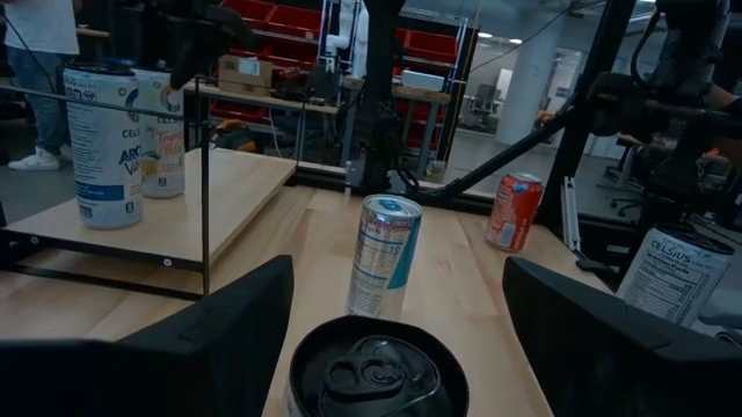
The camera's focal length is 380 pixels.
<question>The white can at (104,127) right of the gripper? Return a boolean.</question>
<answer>false</answer>
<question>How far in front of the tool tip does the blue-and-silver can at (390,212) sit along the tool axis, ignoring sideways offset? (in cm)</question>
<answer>about 19 cm</answer>
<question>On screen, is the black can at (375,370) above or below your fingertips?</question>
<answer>below</answer>
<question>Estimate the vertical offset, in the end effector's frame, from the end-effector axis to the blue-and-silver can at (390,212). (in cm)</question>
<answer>down 5 cm</answer>
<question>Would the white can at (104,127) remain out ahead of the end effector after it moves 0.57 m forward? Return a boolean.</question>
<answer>false</answer>
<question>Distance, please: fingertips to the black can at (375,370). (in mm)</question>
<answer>about 32 mm</answer>
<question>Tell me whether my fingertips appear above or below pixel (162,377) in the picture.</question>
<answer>above</answer>
